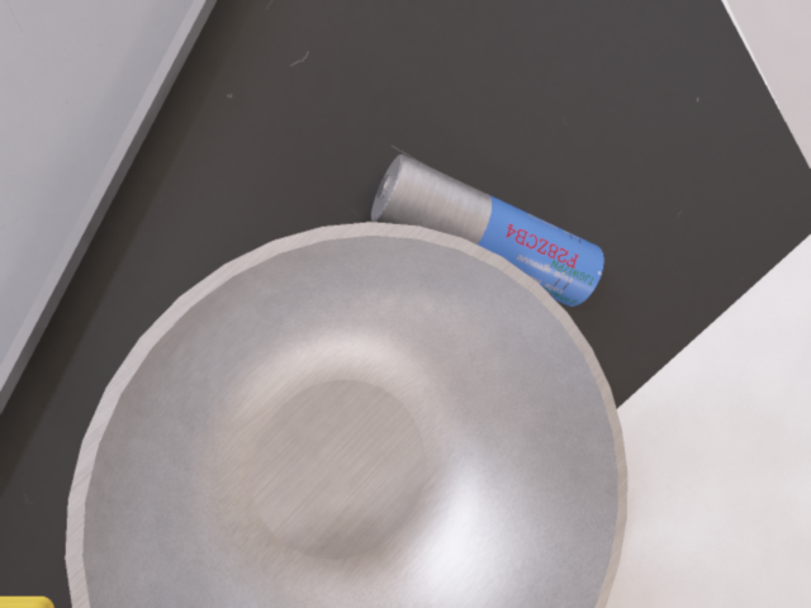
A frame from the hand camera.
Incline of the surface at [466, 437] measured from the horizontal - 39 deg
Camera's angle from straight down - 19 deg
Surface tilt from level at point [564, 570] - 67 deg
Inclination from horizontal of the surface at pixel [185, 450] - 48 deg
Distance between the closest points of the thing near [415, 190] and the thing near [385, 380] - 17 millimeters
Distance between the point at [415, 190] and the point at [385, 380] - 56 millimeters
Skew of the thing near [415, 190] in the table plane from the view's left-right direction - 20 deg
